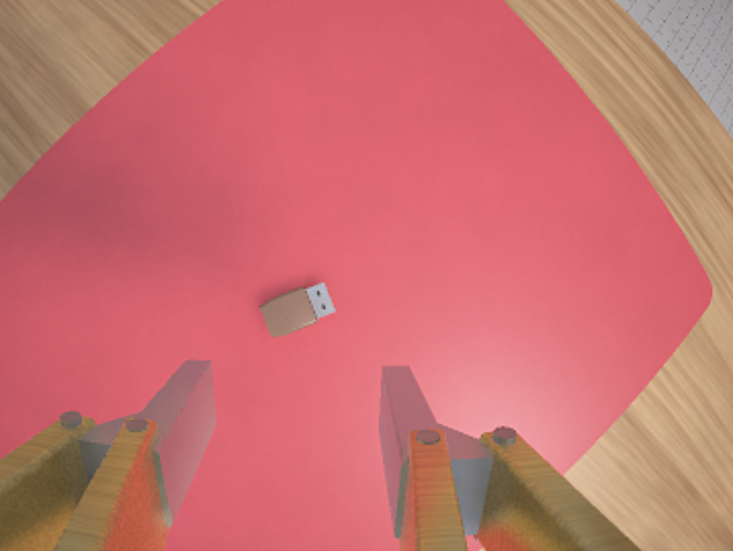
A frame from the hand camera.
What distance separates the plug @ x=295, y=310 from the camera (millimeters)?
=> 216mm
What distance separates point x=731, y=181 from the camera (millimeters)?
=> 258mm
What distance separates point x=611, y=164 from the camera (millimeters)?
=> 243mm
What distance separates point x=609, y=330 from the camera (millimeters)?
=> 243mm
